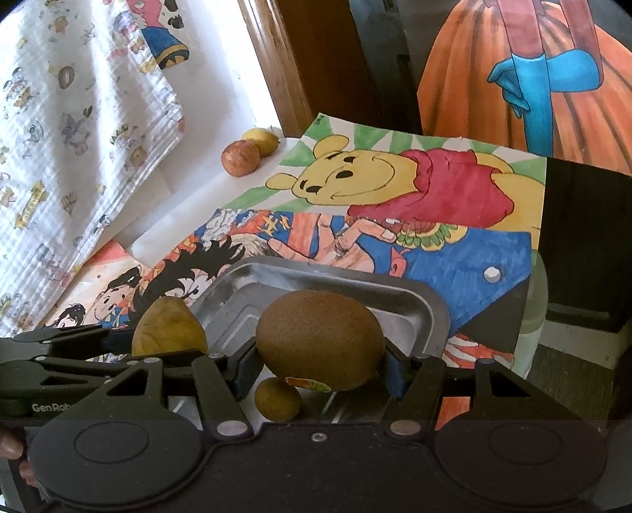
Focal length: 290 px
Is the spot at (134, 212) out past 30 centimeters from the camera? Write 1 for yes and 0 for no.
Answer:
1
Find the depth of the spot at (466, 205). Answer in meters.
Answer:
~0.265 meters
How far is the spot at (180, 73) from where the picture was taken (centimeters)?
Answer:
~37.9 centimeters
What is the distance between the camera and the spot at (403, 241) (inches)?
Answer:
~8.3 inches
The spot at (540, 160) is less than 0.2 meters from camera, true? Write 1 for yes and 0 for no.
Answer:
0
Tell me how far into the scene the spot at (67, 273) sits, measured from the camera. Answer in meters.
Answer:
~0.321 meters
